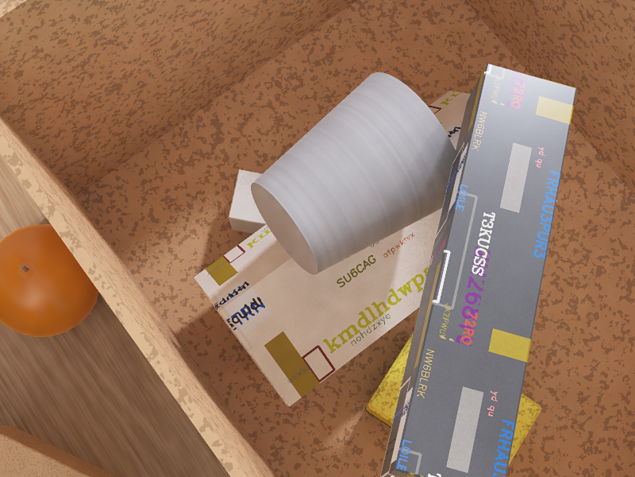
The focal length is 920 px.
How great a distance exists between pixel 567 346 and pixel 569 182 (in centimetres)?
10.7

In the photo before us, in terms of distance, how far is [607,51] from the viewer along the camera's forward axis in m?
0.52

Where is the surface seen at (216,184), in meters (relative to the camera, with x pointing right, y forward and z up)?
(-0.066, 0.602, 0.036)

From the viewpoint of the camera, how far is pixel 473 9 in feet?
2.06

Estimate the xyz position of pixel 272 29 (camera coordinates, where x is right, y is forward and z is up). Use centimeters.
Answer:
(-2.8, 58.3, 13.2)

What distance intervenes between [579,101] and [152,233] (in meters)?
0.28

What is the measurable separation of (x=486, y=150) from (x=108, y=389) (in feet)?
0.98

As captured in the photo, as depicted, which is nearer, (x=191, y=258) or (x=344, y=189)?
(x=344, y=189)

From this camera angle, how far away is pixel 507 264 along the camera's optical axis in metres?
0.38

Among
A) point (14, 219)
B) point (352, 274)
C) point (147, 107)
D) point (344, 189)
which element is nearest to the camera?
point (344, 189)

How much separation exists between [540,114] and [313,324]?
174mm

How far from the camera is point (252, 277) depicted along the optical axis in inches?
19.71

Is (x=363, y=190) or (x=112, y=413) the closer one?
(x=363, y=190)

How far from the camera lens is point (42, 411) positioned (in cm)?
57.1

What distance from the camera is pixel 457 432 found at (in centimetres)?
35.7

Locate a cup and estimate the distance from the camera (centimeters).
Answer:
(356, 175), 42.8 centimeters

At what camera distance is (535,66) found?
605mm

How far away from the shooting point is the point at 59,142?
52.2 cm
